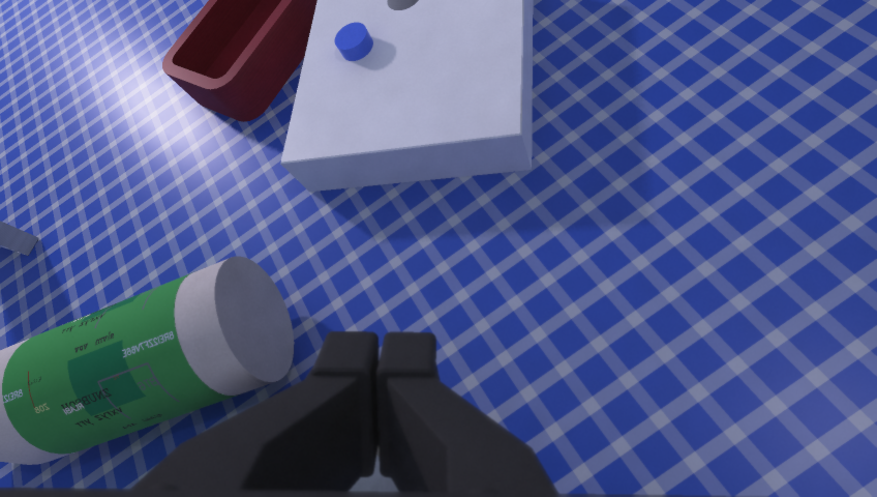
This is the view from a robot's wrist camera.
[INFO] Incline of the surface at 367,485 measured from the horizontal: 0 deg
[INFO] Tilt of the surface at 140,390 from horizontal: 50 deg
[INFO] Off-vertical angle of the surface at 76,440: 11 deg
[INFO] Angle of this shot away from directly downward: 30 deg
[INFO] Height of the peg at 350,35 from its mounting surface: 0.3 inches
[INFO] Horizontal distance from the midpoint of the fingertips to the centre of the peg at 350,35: 6.1 inches
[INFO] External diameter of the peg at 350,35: 0.6 inches
